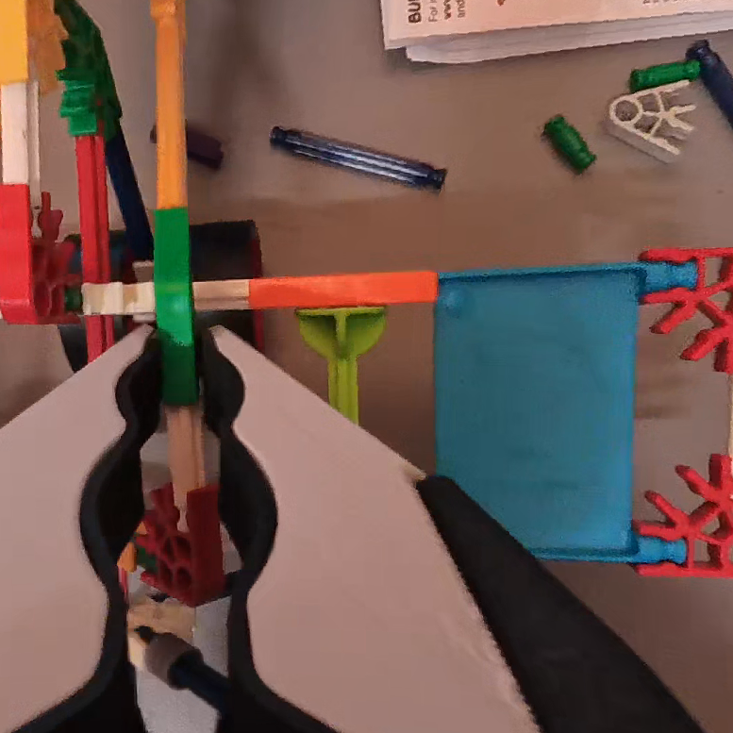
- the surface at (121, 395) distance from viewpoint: 10.7 centimeters
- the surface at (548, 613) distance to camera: 8.2 centimeters
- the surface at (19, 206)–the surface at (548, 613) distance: 11.3 centimeters
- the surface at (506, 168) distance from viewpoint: 25.4 centimeters
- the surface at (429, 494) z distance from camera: 9.6 centimeters
